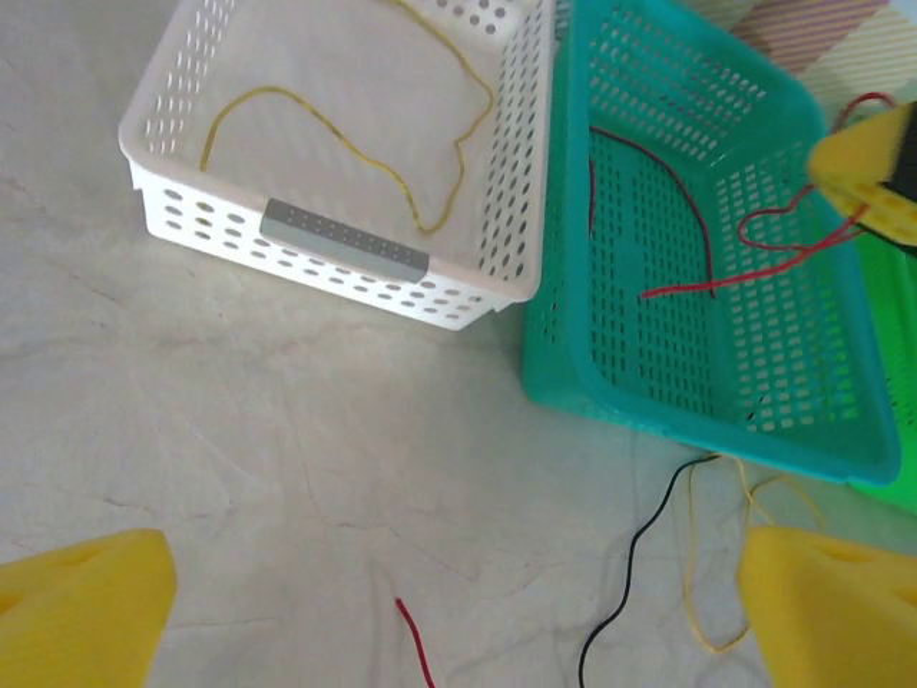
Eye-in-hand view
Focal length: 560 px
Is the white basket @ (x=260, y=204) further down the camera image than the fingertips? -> no
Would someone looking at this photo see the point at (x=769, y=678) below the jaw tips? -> yes
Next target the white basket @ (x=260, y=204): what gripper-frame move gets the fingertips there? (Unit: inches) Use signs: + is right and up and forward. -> -3.3, 0.8, 7.2
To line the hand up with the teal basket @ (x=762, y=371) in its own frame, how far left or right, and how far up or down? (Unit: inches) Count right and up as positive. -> 9.6, -5.4
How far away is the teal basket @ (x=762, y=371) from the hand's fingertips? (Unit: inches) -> 16.6
